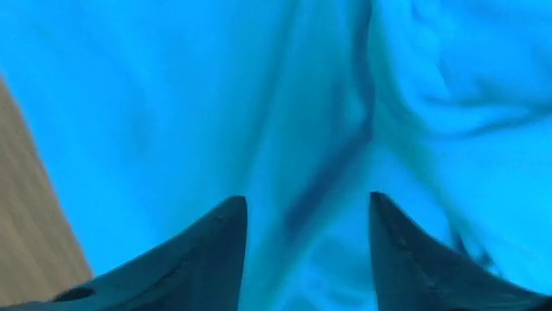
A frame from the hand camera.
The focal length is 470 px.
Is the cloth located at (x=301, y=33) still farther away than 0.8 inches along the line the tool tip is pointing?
Yes.
